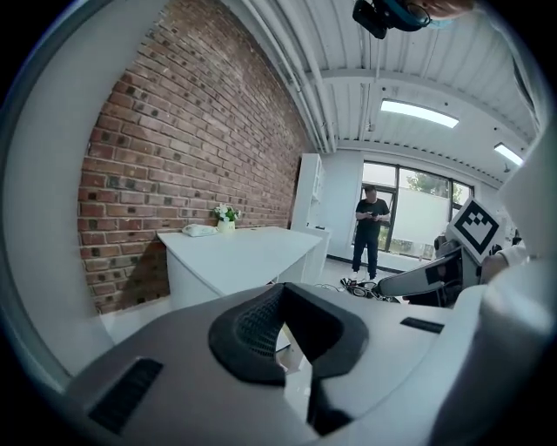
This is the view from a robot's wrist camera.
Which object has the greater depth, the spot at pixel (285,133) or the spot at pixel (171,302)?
spot at pixel (285,133)

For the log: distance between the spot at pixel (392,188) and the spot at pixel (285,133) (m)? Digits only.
3.07

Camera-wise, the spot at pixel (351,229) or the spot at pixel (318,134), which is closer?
spot at pixel (318,134)

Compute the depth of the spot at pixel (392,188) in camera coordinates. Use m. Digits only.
2.69

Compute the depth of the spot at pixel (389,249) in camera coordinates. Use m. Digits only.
2.70

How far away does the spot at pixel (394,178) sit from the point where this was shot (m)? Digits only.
2.69

